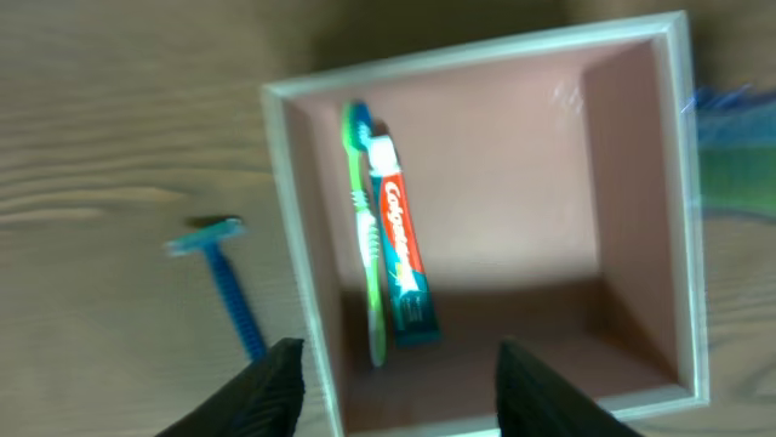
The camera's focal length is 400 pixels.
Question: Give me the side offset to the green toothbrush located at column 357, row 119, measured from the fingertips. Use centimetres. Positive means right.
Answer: -2.1

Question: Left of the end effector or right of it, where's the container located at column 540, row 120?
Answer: right

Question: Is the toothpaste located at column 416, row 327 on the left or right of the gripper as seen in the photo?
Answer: right

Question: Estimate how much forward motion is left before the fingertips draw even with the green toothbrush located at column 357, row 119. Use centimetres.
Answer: 18.5

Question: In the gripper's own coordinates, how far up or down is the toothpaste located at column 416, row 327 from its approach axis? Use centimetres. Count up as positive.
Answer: -12.2

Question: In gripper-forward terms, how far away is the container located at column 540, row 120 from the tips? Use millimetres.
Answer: 201

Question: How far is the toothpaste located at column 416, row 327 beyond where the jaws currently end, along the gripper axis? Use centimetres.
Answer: 15.0

